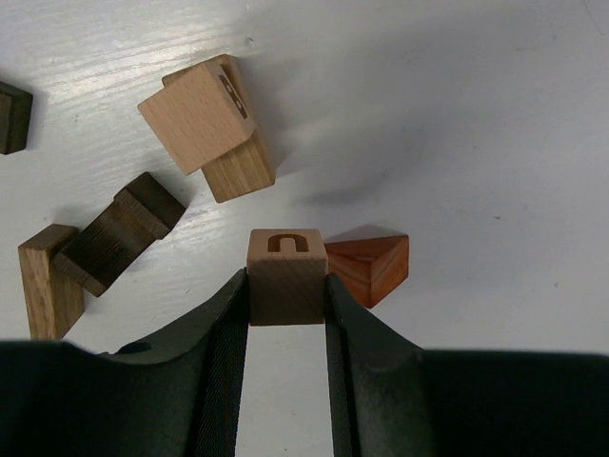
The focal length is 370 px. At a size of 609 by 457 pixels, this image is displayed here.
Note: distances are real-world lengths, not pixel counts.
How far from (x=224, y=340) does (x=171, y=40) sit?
0.16m

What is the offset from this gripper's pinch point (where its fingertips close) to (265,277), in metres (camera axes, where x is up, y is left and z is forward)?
(0.001, 0.008, -0.012)

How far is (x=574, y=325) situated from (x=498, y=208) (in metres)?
0.11

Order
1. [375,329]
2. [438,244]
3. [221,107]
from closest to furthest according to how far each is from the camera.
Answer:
[375,329] → [221,107] → [438,244]

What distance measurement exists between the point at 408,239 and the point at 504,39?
0.370ft

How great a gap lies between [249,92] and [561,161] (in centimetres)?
17.5

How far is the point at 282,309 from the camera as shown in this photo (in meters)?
0.10

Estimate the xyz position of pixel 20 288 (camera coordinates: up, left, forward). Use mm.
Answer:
(-35, 172, 224)

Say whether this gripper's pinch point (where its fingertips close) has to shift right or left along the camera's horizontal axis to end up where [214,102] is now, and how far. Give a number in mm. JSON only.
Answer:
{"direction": "left", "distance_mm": 25}

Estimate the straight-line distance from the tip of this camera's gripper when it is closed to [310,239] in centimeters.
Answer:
1.7

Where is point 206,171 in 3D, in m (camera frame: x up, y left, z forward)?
(0.027, 0.044, 0.171)

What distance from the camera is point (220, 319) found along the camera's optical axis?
8.7 cm

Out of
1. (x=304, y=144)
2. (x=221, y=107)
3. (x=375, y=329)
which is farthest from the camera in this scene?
(x=304, y=144)

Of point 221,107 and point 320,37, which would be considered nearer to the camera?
point 221,107

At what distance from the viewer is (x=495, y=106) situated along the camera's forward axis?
0.19 meters

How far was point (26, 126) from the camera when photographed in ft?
0.61

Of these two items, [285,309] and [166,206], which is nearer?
[285,309]

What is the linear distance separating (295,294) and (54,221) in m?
0.17

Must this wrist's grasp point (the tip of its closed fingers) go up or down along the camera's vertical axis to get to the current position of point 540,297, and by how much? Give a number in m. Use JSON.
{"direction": "down", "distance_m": 0.026}

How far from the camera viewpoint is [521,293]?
0.788 ft

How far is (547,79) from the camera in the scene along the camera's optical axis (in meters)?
0.19

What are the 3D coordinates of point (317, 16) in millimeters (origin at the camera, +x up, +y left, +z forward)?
(101, -7, 173)

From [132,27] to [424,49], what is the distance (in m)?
0.14

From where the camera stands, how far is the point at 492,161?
0.671 ft

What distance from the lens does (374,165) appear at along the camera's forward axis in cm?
20.3

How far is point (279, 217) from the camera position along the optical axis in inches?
8.37

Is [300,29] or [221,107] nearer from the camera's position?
[221,107]
